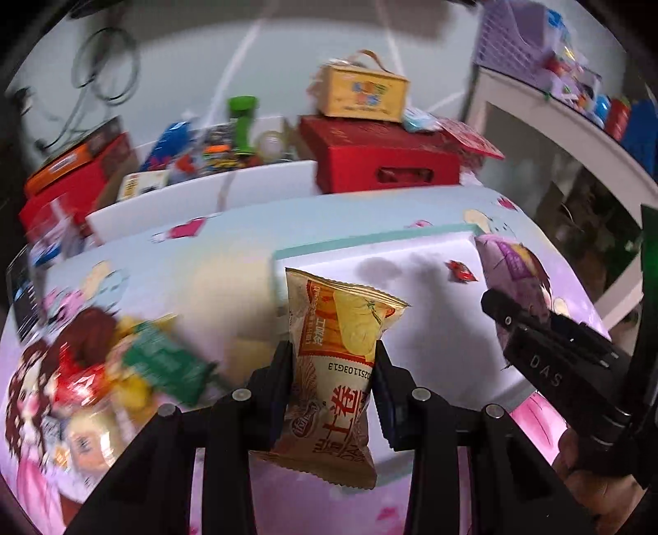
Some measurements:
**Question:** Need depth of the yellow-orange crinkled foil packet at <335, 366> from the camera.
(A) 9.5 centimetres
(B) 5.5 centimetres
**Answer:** A

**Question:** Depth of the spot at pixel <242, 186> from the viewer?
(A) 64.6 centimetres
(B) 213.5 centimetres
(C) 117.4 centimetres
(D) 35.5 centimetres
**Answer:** D

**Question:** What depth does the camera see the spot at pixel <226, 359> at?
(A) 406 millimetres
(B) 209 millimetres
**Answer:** B

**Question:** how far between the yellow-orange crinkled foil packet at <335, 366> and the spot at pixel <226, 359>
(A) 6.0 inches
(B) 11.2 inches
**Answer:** A

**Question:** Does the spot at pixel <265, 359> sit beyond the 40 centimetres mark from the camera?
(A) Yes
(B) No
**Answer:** B

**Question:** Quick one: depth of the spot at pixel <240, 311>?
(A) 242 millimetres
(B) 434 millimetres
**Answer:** A

